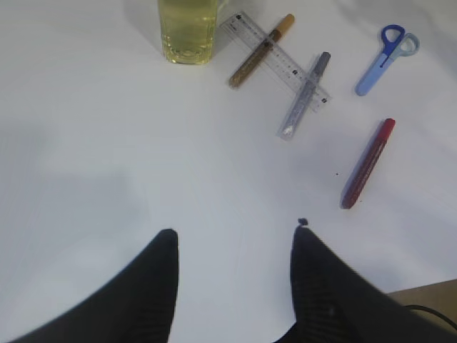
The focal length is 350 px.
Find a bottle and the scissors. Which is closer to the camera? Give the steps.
Bottle: at (188, 21), depth ≈ 35.5 cm
Scissors: at (408, 41), depth ≈ 48.0 cm
Depths: 35.5 < 48.0
Answer: bottle
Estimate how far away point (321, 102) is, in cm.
43.9
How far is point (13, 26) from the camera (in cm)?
41.8
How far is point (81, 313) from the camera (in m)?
0.071
